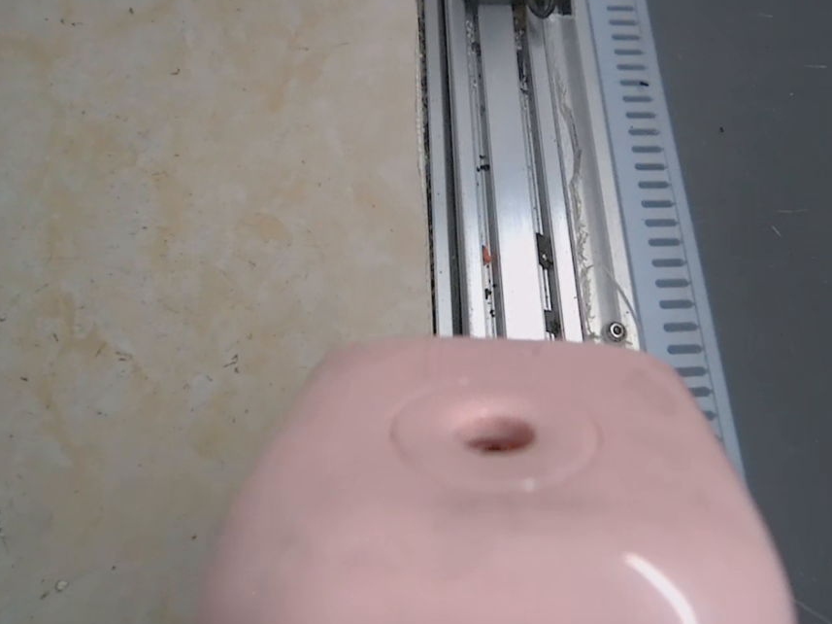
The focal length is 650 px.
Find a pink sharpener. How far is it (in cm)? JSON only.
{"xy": [494, 576], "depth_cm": 5.4}
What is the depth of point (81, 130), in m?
0.32
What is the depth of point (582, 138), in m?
0.34
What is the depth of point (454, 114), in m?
0.34
